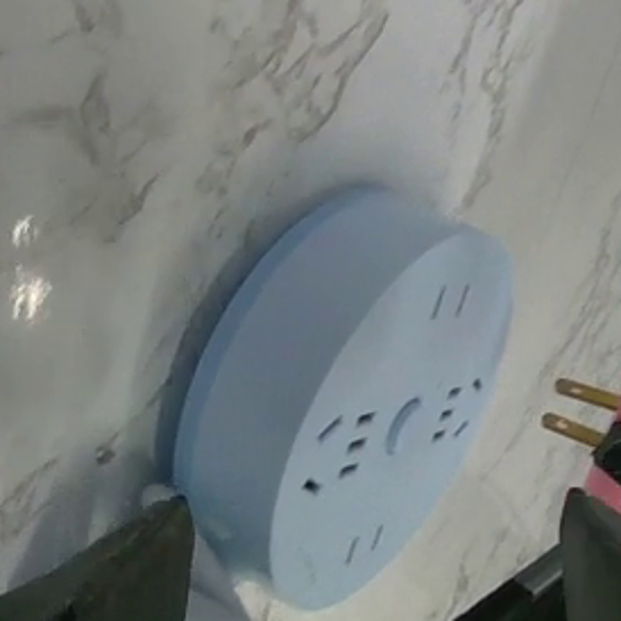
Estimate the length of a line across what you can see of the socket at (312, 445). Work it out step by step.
Real size ≈ 8.9 cm
Opposite edges: (246, 578), (429, 213)
Size in pixels = √((429 - 246)² + (578 - 213)²) = 408 px
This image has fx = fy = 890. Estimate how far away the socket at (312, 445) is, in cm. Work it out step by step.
Distance = focal length × real size / size in pixels = 890 × 8.9 / 408 = 19.4 cm
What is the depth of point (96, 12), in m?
0.132
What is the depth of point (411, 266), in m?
0.183
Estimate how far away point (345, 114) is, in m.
0.190
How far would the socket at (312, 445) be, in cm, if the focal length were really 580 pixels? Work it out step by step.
Distance = focal length × real size / size in pixels = 580 × 8.9 / 408 = 12.7 cm
